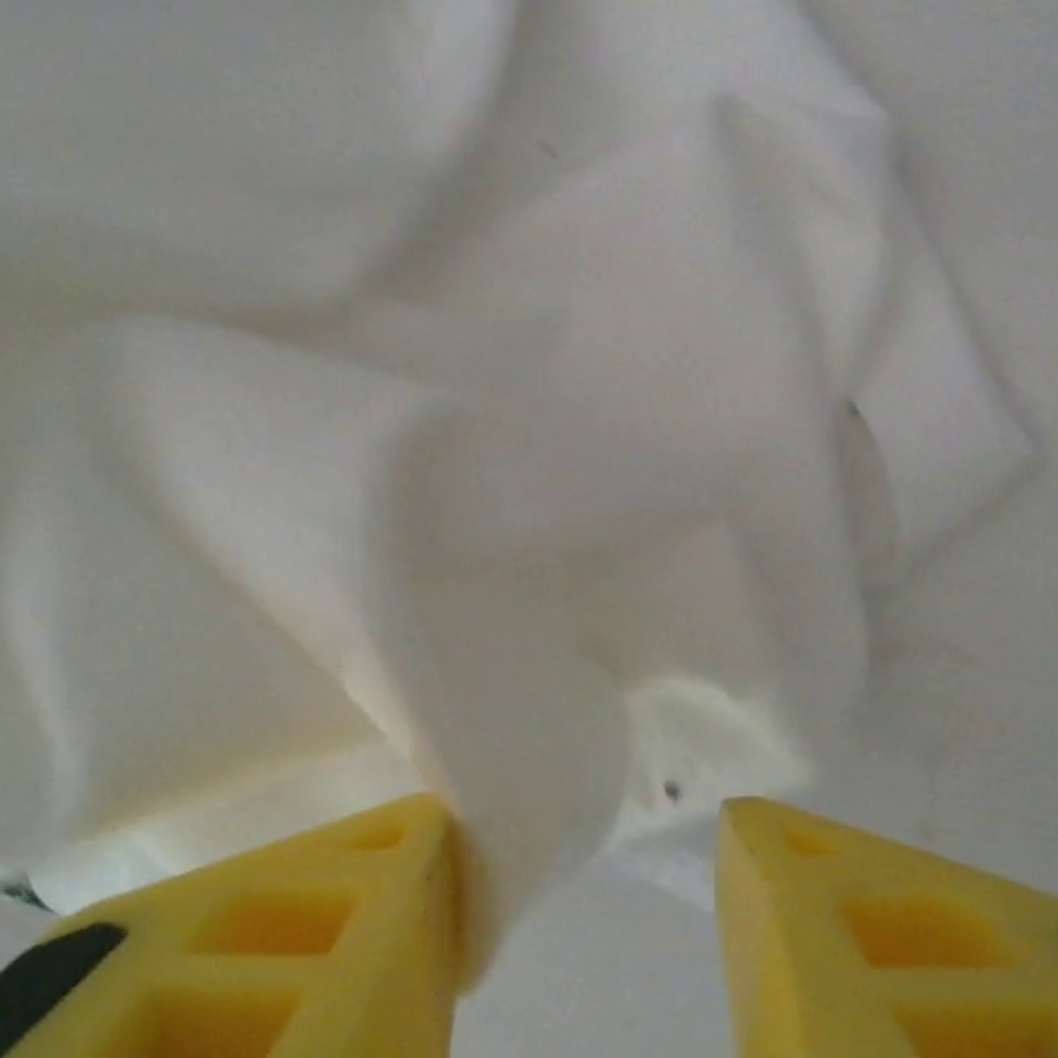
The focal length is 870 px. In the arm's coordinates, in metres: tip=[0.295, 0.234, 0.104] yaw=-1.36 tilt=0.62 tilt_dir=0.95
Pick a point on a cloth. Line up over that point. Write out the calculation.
Cloth: pixel (484, 287)
Where the gripper would land: (741, 719)
Gap right in the image ~ -0.057 m
Gap up in the image ~ 0.080 m
Image right, in the arm's axes = (cos(yaw), sin(yaw)) = (cos(-1.36), sin(-1.36)) = (0.209, -0.978)
Image up, in the arm's axes = (-sin(yaw), cos(yaw)) = (0.978, 0.209)
Move = gap right * image right + gap up * image up = -0.057 * (0.209, -0.978) + 0.080 * (0.978, 0.209) = (0.066, 0.072) m
New position = tip + move = (0.295, 0.234) + (0.066, 0.072) = (0.361, 0.306) m
Length of the move = sqrt(0.066**2 + 0.072**2) = 0.098 m
Lined up already (within 0.02 m)? 0.098 >= 0.02, so no
